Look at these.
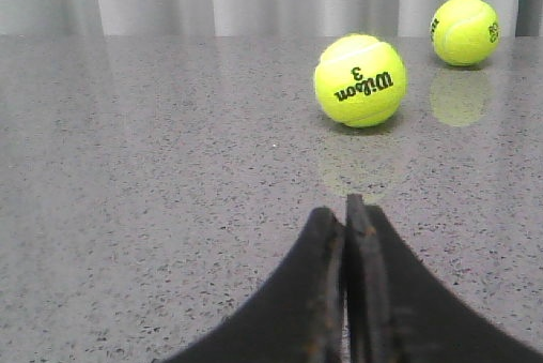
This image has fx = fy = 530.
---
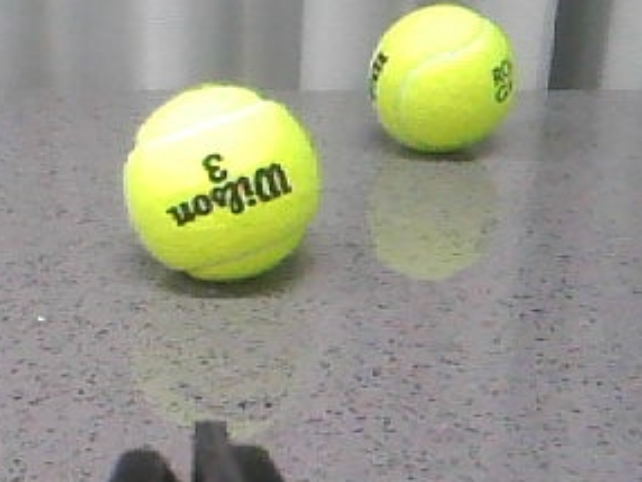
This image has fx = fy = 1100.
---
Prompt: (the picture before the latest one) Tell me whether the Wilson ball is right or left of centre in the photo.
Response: right

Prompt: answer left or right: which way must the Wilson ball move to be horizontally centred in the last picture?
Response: right

